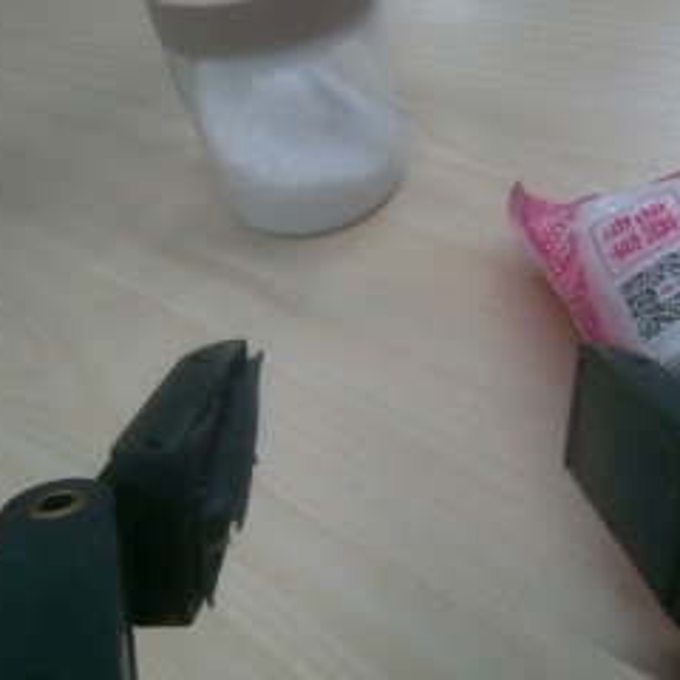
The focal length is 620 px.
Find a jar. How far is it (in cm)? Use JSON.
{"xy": [281, 66], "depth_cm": 19.2}
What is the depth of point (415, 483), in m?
0.17
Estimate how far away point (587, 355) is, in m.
0.10
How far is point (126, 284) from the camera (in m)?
0.24
